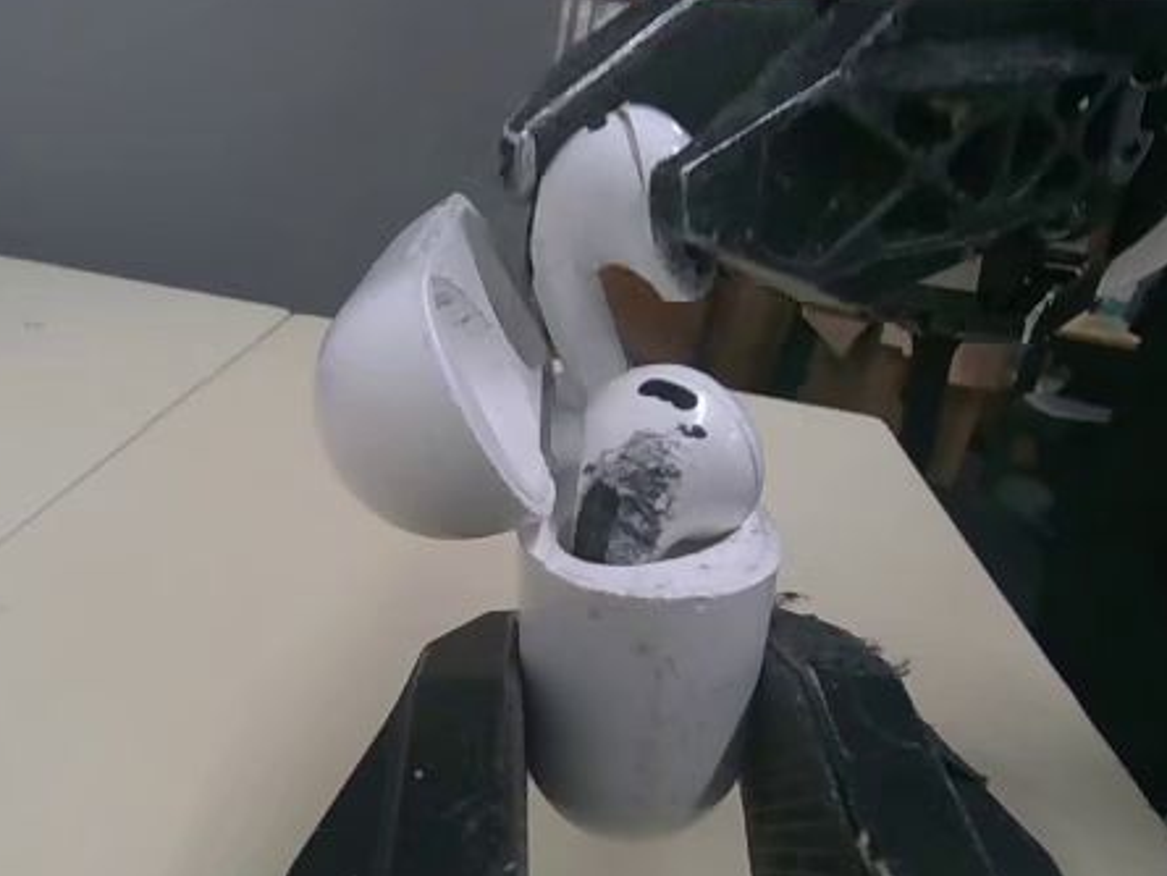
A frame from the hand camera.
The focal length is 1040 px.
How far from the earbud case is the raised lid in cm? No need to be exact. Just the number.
3
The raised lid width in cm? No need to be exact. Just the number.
2
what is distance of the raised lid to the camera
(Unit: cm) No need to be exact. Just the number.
7
